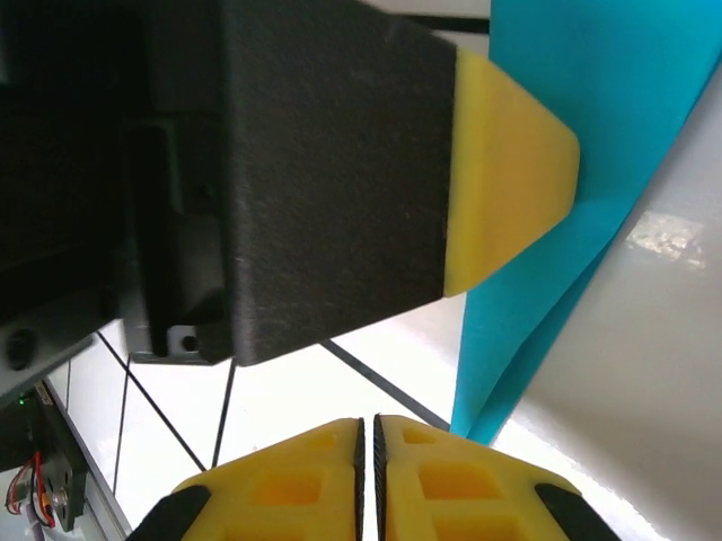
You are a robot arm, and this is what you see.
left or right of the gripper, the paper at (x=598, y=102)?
right
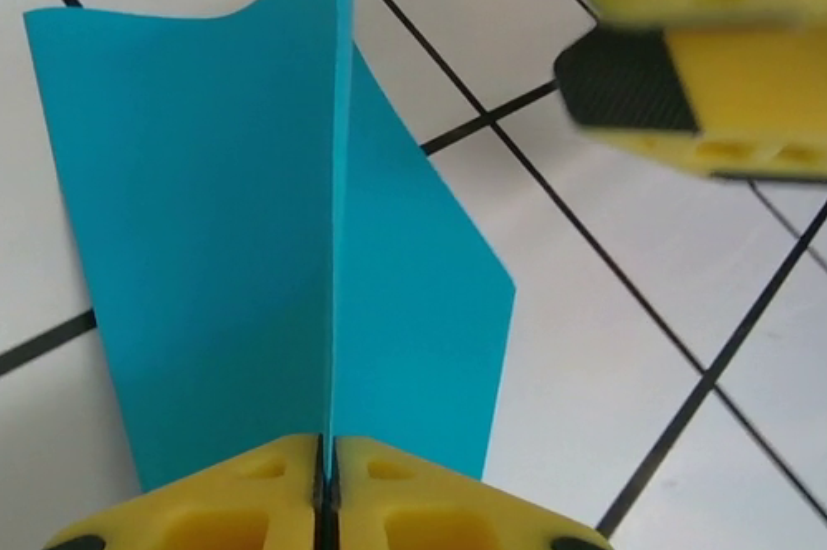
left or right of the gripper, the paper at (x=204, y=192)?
left
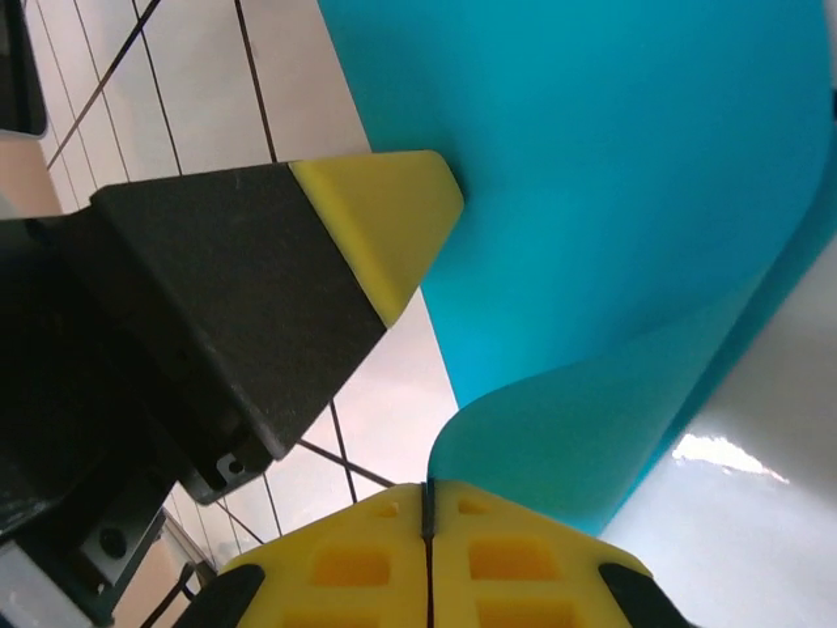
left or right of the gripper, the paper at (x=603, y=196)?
right
